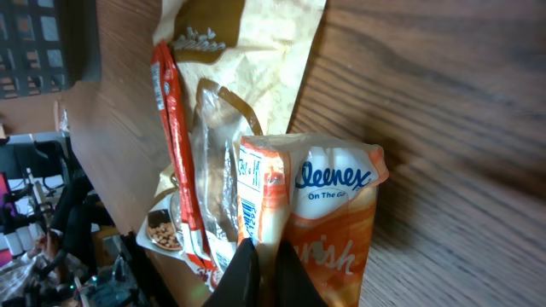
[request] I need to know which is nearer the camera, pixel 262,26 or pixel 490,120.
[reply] pixel 490,120
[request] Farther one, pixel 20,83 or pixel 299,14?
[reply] pixel 20,83
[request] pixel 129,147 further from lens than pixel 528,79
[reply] Yes.
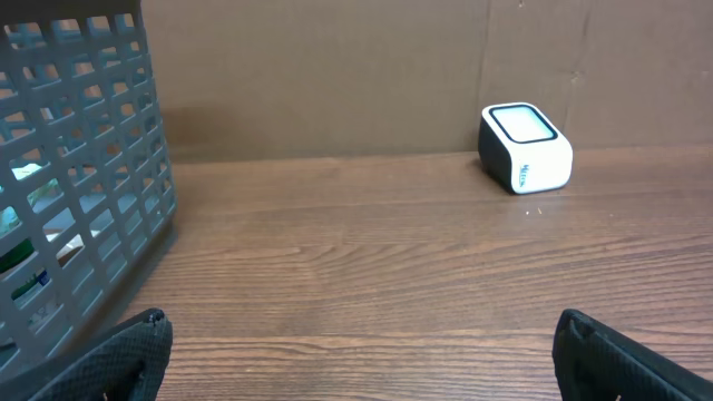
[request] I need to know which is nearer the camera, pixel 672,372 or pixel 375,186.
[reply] pixel 672,372
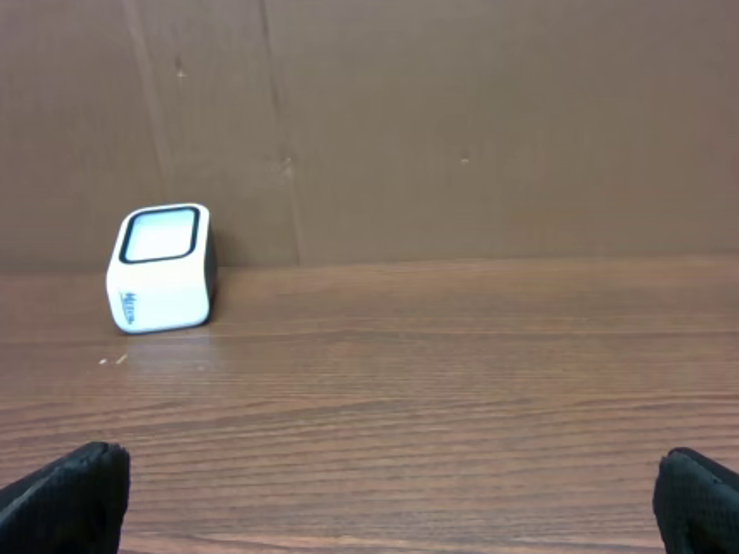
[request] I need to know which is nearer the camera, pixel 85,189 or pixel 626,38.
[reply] pixel 626,38
